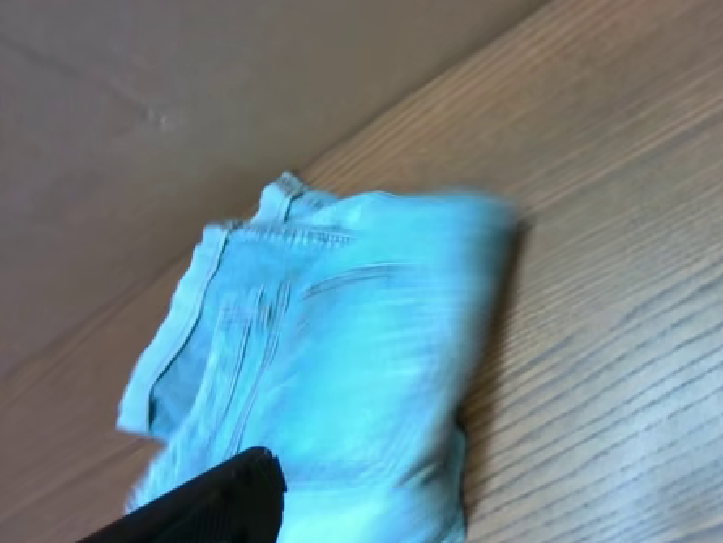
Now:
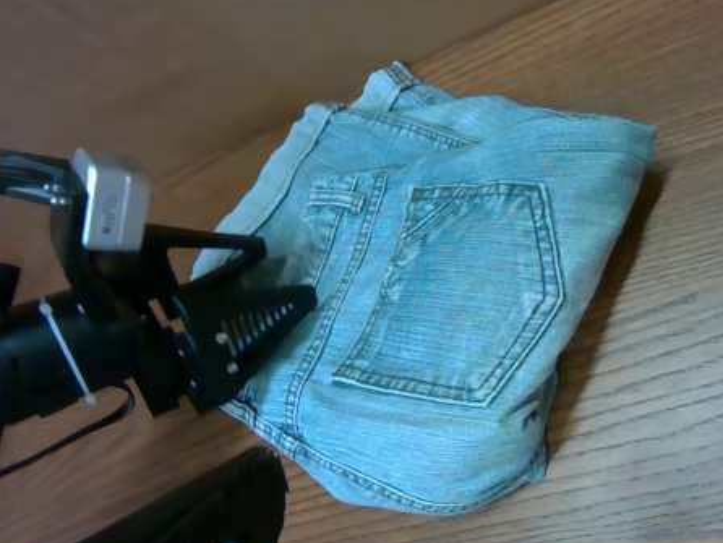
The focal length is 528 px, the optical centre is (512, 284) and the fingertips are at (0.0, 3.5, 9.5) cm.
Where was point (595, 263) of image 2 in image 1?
[470, 327]
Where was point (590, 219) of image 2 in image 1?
[458, 289]
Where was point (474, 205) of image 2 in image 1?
[356, 292]
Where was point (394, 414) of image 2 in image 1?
[308, 504]
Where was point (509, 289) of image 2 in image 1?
[393, 364]
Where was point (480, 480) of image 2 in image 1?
out of view
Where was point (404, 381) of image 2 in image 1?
[307, 471]
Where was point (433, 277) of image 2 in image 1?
[324, 365]
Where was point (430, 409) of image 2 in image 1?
[333, 492]
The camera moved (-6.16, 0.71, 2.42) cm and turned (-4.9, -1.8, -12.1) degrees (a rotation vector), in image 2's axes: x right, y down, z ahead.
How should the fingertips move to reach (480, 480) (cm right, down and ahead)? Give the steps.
Match in image 1: out of view, so can't triangulate
Estimated depth ≈ 25.5 cm
Right of the camera = (x - centre x) × depth / focal length = (480 - 512) × 25.5 / 528 = -1.5 cm
Down from the camera = (y - centre y) × depth / focal length = (480 - 284) × 25.5 / 528 = 9.5 cm
Offset = (right, down, depth) - fingertips = (-1.5, 9.5, 25.5) - (0.0, 3.5, 9.5) = (-1.5, 6.0, 16.0) cm
Would closing now pinch that exact spot? no
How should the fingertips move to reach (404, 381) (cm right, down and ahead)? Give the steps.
Match in image 1: (307, 471)
Lens distortion: small
Corrected for the turn = (307, 471) rotated by (4.9, 1.8, 12.1) degrees = (301, 377)
Shift in x = 301 - 404 = -103 px
Pixels from centre = 301 - 512 = -211 px
Depth = (focal length × move right - pixels from centre × move ahead) / shift = (528 × (-6.16) - (-211) × 2.42) / (-103) = (-3252.48 - (-510.62)) / (-103) = -2741.86 / (-103) = 26.6 cm
Right of the camera = (x - centre x) × depth / focal length = (404 - 512) × 26.6 / 528 = -5.4 cm
Down from the camera = (y - centre y) × depth / focal length = (381 - 284) × 26.6 / 528 = 4.9 cm
Offset = (right, down, depth) - fingertips = (-5.4, 4.9, 26.6) - (0.0, 3.5, 9.5) = (-5.4, 1.4, 17.1) cm
Would closing now pinch that exact spot? no
